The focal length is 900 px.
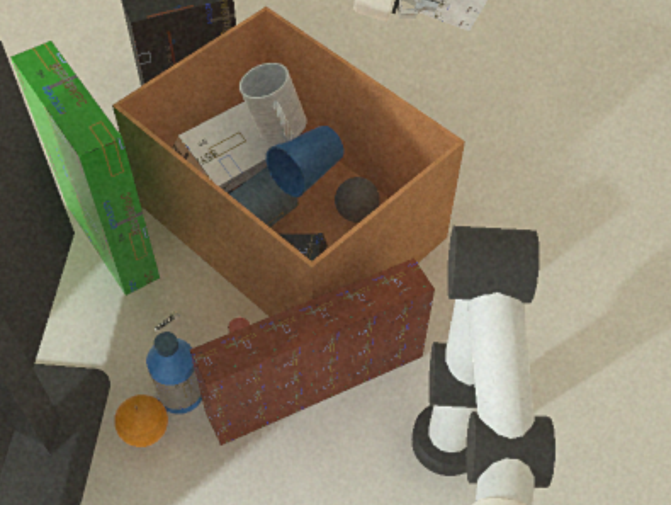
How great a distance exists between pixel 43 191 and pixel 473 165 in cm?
70.3

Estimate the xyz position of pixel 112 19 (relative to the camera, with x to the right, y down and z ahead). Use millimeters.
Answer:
(-420, -438, 1731)

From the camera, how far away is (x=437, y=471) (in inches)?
46.76

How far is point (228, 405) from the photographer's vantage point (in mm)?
1140

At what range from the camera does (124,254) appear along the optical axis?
1.29 meters

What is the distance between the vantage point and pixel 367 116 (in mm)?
1383

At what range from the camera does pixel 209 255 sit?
54.01 inches

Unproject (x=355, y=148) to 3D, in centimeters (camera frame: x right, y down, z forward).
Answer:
(3.3, -16.6, 146.2)

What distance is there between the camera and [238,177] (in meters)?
1.37

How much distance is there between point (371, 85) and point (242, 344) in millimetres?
451

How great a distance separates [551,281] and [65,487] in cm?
76.9

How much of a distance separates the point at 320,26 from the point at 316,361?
80.0cm

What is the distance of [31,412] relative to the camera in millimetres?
1120

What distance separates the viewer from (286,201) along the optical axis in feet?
4.59

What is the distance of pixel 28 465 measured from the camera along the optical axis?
118.9 centimetres

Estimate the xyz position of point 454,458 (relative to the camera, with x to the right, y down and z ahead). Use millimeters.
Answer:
(157, 271, 1174)
